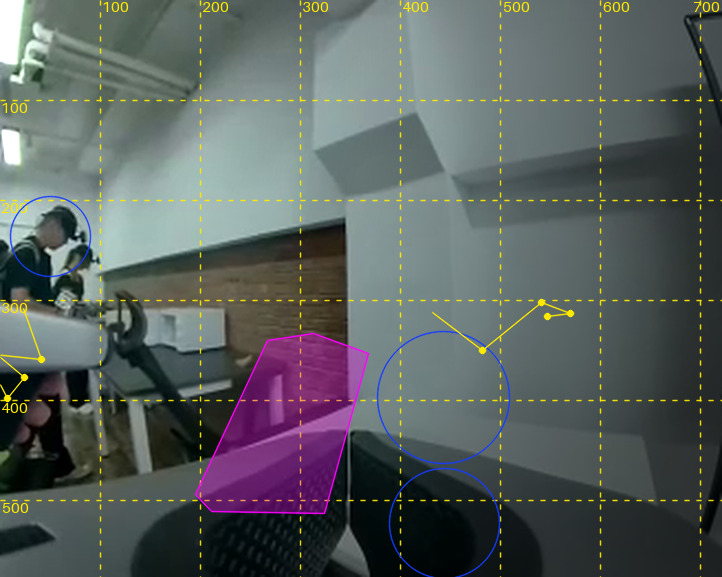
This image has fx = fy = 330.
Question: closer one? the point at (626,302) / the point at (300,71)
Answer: point at (626,302)

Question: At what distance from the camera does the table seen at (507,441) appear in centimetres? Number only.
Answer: 73.7

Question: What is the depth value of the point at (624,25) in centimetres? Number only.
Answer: 61.9

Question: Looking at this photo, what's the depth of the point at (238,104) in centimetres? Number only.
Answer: 185.3

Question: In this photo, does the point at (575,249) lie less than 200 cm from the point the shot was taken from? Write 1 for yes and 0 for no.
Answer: 1

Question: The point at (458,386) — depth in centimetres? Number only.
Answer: 96.3

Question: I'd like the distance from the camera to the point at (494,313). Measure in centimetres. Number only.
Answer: 105.5

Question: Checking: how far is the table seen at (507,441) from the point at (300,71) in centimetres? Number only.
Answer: 180.1

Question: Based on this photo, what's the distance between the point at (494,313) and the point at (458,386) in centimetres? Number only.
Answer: 27.1

